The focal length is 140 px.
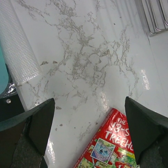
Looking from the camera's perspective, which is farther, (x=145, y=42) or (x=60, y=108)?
(x=145, y=42)

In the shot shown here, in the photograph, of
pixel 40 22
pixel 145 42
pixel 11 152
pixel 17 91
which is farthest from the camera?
pixel 145 42

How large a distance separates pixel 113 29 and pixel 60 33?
117mm

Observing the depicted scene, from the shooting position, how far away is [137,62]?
303mm

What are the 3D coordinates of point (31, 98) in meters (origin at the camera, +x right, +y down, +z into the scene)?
(-0.099, 0.028, 0.264)

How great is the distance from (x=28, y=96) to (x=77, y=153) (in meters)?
0.145

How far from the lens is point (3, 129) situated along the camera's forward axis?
0.070m

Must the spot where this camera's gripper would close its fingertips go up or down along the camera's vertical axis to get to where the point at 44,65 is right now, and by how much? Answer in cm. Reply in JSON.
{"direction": "up", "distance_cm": 5.4}

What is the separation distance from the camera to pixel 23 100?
0.261 meters

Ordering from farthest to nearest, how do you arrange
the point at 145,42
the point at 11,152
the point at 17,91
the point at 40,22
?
the point at 145,42 → the point at 40,22 → the point at 17,91 → the point at 11,152

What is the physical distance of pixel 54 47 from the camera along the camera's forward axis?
276 mm

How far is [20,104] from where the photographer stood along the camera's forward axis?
9.80 inches

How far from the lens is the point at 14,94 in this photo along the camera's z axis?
248mm

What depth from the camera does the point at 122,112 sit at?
29.0 centimetres

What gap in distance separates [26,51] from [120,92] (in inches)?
8.12

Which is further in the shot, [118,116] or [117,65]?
[117,65]

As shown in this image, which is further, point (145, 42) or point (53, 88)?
point (145, 42)

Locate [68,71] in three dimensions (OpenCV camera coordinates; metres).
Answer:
(-0.031, -0.025, 0.278)

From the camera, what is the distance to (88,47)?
0.287m

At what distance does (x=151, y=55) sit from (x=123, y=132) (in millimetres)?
186

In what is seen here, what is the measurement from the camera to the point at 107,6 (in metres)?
0.300

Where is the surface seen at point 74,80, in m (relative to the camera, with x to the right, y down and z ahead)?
(-0.019, -0.007, 0.278)

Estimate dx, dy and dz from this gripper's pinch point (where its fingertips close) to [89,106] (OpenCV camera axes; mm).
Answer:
(6, 27, 131)

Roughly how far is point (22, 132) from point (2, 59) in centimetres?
21.5

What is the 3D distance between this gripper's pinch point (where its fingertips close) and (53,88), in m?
0.139

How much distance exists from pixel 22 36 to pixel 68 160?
255 mm

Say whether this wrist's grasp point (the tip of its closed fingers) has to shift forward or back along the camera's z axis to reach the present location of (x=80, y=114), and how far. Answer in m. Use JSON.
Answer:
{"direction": "forward", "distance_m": 0.127}
